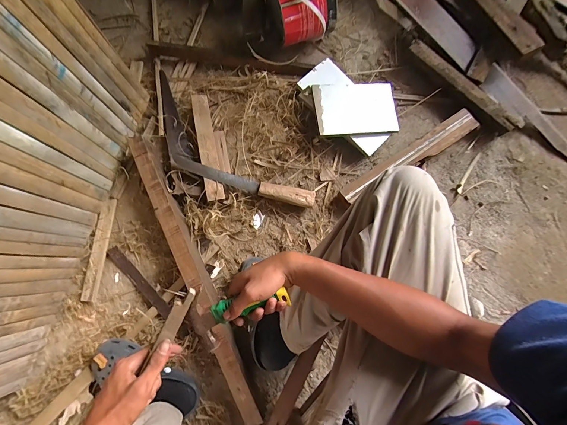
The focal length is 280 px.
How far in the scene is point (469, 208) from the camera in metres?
0.783

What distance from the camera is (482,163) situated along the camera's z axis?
805mm

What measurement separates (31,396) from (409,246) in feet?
2.899

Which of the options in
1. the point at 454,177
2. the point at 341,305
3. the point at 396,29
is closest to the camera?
the point at 341,305

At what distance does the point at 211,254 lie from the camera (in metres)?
0.723

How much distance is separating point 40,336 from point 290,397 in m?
0.579

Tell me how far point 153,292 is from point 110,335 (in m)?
0.145

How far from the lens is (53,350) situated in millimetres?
658

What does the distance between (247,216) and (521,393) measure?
0.610 meters

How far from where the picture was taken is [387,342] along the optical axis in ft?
1.281

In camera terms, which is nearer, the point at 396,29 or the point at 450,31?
the point at 450,31

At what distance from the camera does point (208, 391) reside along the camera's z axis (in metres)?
0.659

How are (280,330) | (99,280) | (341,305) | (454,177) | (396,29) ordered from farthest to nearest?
(396,29), (454,177), (99,280), (280,330), (341,305)

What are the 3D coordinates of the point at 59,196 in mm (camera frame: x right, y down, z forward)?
(-469, -34, 582)

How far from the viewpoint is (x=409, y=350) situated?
0.374 metres

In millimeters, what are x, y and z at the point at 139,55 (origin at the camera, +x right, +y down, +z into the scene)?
(-441, -481, 849)

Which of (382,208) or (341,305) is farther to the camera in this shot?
(382,208)

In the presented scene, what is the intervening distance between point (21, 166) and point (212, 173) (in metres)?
0.363

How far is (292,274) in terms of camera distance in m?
0.408

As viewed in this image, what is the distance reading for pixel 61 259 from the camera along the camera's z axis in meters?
0.631

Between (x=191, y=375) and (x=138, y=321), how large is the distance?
0.186 meters

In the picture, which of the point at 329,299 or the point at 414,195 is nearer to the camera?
the point at 329,299

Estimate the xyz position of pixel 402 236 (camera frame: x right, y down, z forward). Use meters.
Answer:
(0.192, 0.038, 0.448)
